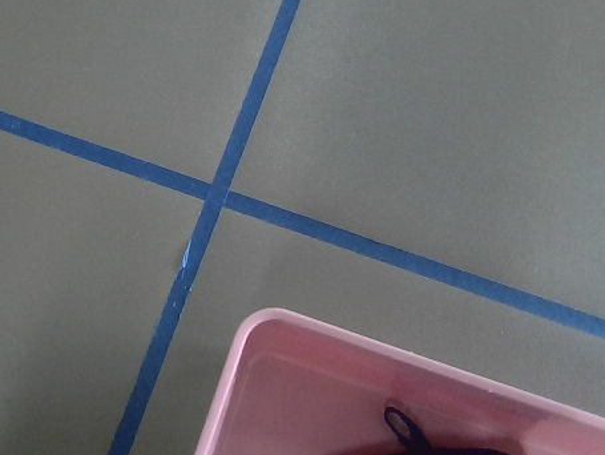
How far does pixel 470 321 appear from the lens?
0.338 m

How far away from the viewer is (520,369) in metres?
0.335

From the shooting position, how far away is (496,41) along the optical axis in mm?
382

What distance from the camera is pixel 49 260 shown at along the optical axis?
1.051ft

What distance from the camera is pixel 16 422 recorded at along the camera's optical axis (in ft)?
0.979

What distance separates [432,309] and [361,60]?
150 millimetres

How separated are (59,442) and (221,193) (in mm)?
155

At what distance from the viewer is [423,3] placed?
15.10 inches

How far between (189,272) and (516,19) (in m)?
0.248

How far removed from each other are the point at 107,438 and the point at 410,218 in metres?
0.200

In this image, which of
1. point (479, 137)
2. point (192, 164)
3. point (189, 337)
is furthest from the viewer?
point (479, 137)

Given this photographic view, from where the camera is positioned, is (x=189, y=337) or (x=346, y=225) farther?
(x=346, y=225)

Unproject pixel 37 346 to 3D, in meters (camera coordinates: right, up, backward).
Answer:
(-0.138, -0.062, -0.309)

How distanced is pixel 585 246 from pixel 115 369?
0.875 feet

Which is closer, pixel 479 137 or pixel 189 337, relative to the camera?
pixel 189 337

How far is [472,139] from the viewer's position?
0.365 metres

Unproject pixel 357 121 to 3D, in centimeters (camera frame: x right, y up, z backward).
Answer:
(3.1, 6.0, -36.0)

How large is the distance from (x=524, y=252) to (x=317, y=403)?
0.471 feet

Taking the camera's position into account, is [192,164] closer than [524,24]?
Yes

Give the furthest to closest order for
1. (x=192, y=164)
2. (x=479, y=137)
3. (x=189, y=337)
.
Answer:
(x=479, y=137), (x=192, y=164), (x=189, y=337)

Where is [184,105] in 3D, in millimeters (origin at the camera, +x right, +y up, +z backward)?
(-67, 69, -350)

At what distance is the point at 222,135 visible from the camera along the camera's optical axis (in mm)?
349

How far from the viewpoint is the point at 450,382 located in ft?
0.805
